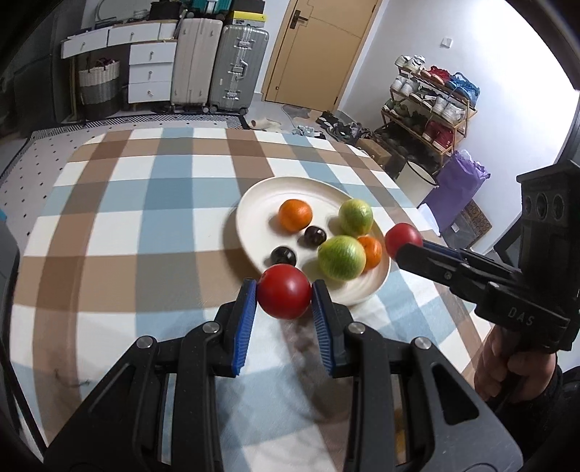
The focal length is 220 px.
<question>I need the width of the red tomato @ (282, 292). No need to be exact.</question>
<answer>3 cm.</answer>
<question>How far into the scene is the red tomato @ (282, 292), counting from the camera? No need to be exact.</question>
<answer>11 cm.</answer>
<question>Which sits further from the lens, the checked cloth or the white plate?</question>
<answer>The white plate.</answer>
